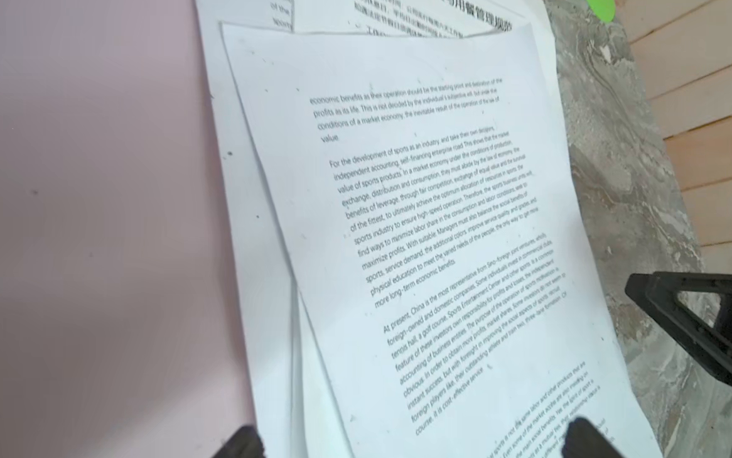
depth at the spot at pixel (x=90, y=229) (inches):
6
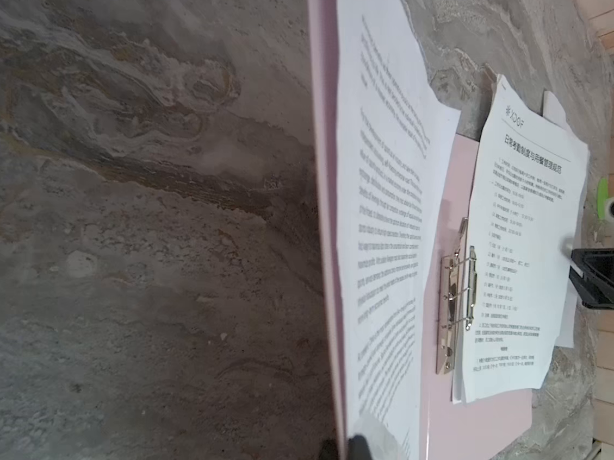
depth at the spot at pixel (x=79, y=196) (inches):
6
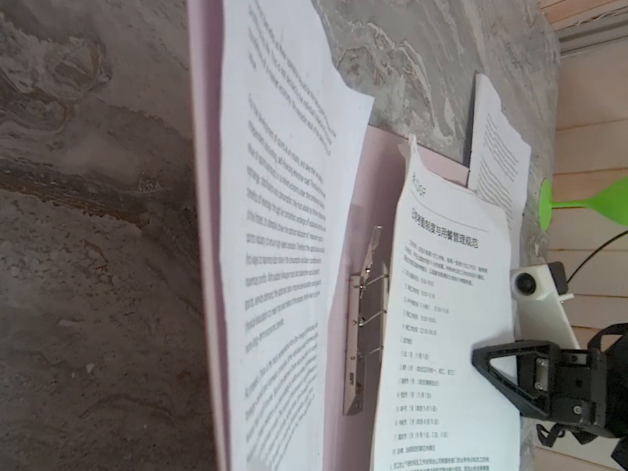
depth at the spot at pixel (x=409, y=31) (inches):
16
